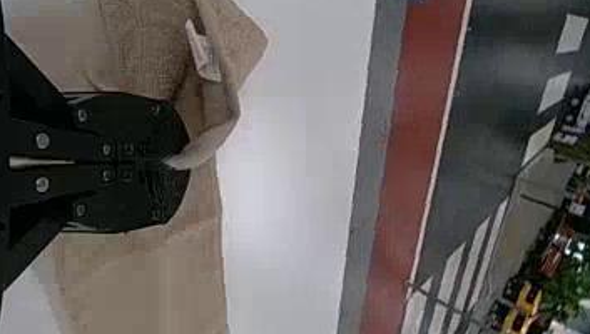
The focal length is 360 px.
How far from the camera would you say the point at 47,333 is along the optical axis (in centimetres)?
35.5

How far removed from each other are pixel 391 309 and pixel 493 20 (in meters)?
2.993

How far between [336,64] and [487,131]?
13.667ft

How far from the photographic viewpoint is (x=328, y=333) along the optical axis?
2.474 ft

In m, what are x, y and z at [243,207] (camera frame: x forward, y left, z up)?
(0.473, 0.066, -0.053)

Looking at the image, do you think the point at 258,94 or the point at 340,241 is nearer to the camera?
the point at 258,94

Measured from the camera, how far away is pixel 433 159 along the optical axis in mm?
3165

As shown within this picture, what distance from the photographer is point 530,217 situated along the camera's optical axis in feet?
26.310

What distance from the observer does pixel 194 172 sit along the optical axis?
38.2cm

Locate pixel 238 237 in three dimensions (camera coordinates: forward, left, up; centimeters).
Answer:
(48.5, 7.4, -9.4)

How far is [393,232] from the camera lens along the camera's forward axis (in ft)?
10.350

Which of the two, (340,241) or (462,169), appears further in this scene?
(462,169)

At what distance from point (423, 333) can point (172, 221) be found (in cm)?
502.5

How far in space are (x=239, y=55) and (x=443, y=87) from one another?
2845mm

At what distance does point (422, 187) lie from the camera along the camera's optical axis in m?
3.203

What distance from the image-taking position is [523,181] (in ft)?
20.089

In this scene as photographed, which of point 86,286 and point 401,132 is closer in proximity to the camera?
point 86,286

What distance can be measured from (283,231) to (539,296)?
10027 millimetres

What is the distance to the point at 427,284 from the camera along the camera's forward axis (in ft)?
13.599

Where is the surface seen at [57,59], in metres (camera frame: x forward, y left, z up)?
(0.286, 0.184, 0.084)

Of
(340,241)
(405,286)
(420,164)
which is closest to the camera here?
(340,241)

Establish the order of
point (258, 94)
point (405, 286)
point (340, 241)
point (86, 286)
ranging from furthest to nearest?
point (405, 286), point (340, 241), point (258, 94), point (86, 286)

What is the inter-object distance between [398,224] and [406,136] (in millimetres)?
871
